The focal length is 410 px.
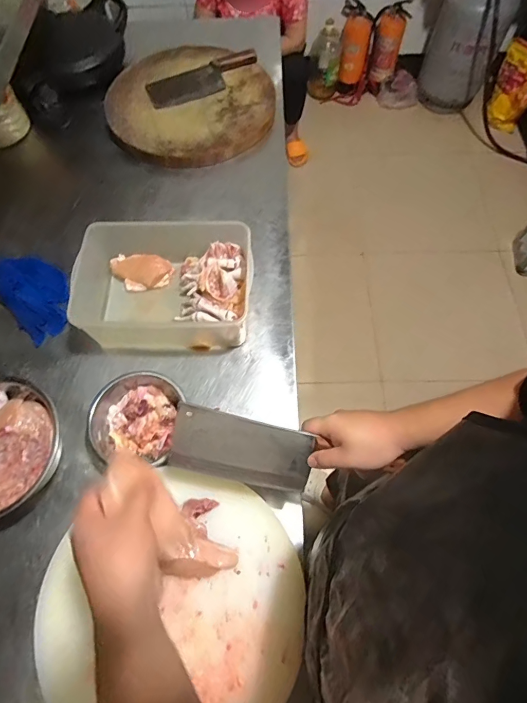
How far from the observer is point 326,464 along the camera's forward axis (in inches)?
20.24

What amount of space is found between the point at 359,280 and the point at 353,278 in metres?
0.024

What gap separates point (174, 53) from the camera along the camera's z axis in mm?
1107

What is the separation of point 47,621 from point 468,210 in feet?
6.517

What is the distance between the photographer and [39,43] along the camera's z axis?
1018mm

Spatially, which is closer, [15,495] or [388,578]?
[388,578]

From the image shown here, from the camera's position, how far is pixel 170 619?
561 millimetres

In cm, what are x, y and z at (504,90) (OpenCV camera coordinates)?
(116.4, -125.8, 197.2)

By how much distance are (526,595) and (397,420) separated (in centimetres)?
28.6

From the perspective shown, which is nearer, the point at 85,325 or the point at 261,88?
the point at 85,325

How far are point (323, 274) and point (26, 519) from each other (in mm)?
1393

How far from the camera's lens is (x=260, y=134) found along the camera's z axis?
3.249ft

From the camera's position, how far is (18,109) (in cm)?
98.5

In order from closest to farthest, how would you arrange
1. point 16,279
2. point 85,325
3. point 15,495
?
1. point 15,495
2. point 85,325
3. point 16,279

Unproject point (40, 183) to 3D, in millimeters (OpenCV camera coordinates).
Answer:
(-573, -430, 1031)

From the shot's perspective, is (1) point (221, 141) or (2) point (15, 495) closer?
(2) point (15, 495)

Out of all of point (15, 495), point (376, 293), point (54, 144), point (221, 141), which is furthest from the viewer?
point (376, 293)

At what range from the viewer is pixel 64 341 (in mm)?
778

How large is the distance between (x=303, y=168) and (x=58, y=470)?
69.02 inches

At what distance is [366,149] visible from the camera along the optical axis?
1992 mm

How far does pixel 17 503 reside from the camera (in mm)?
594

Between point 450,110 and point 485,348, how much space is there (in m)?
1.308

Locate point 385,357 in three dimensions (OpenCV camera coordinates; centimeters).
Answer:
(51.2, 2.4, 171.7)
